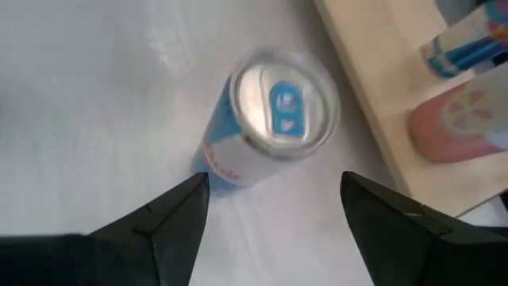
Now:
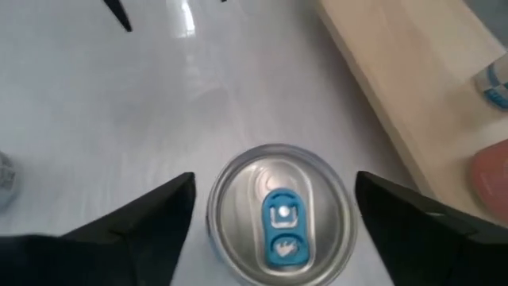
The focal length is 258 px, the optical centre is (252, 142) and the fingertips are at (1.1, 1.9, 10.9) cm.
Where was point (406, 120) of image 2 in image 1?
[368, 75]
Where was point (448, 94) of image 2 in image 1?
[402, 58]
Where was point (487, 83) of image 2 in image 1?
[432, 52]
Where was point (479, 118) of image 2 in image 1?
[423, 83]
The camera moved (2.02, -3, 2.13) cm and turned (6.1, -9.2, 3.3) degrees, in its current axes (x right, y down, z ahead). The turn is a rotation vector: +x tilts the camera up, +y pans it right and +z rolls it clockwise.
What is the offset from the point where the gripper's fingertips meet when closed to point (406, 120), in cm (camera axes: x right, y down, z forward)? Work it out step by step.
In image 1: (368, 75)
Lens distortion: small
Without the rotation = (368, 75) rotated by (-6.1, 9.2, -3.3) degrees = (415, 91)
Shift in y = 91 − 120 = -29 px
Pixels from centre = 91 − 142 = -51 px
Depth = (focal length × move down − pixels from centre × move ahead) ÷ shift = (258 × (-3) − (-51) × 2.13) ÷ (-29) = (-774 − (-108.63)) ÷ (-29) = -665.37 ÷ (-29) = 22.9 cm
Right of the camera ≈ 13.9 cm
Down from the camera ≈ -2.0 cm
From the fingertips = (right, down, depth) − fingertips = (13.9, -2.0, 22.9) − (1.1, 1.9, 10.9) = (12.8, -3.9, 12.0) cm
Between the fingers? no
